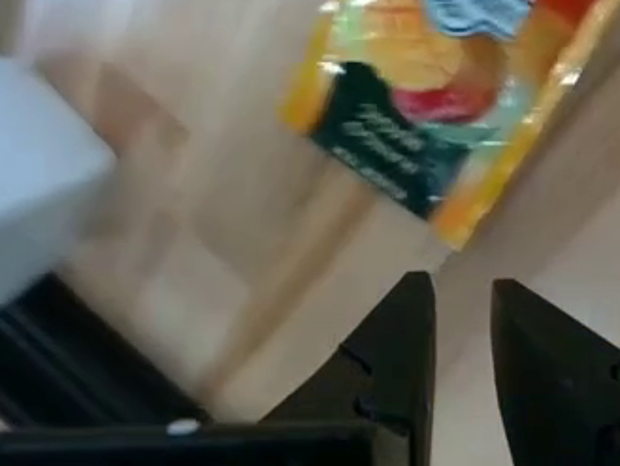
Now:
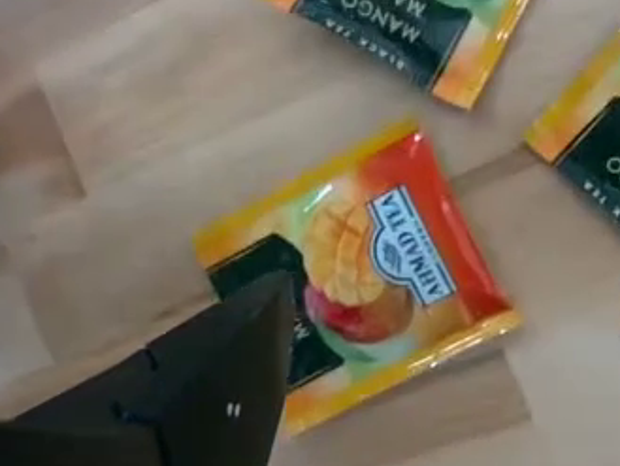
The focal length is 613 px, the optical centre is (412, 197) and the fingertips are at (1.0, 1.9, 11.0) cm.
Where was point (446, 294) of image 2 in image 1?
[527, 12]
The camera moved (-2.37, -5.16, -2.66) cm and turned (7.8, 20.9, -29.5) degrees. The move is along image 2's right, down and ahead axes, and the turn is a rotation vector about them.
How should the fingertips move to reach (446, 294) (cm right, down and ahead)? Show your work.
Same point in image 1: (527, 12)
Lens distortion: small
With the camera's turn undone = (527, 12) rotated by (-7.8, -20.9, 29.5) degrees = (363, 121)
Parallax in y = 121 - 294 = -173 px
Pixels from centre = 121 - 197 = -76 px
Depth = (focal length * move down - pixels from centre * move ahead) / parallax = (613 * (-5.16) - (-76) * (-2.66)) / (-173) = (-3163.08 - 202.16) / (-173) = -3365.24 / (-173) = 19.5 cm
Right of the camera = (x - centre x) * depth / focal length = (446 - 412) * 19.5 / 613 = 1.1 cm
Down from the camera = (y - centre y) * depth / focal length = (294 - 197) * 19.5 / 613 = 3.1 cm
From the fingertips = (right, down, depth) - fingertips = (1.1, 3.1, 19.5) - (1.0, 1.9, 11.0) = (0.1, 1.2, 8.5) cm
Is that point where the fingertips would close? no
